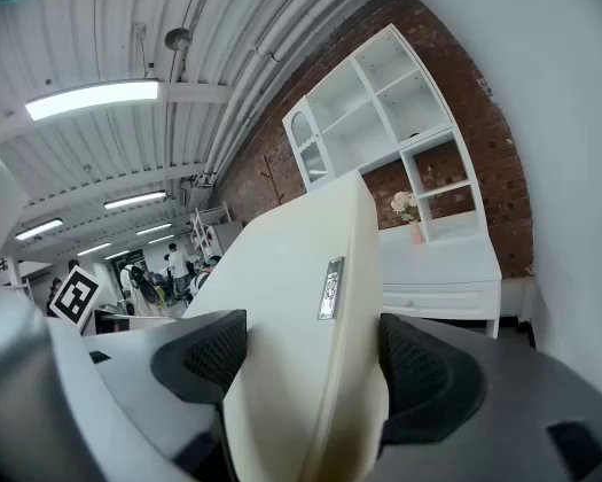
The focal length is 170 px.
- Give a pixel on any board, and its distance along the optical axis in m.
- (287, 285), 0.11 m
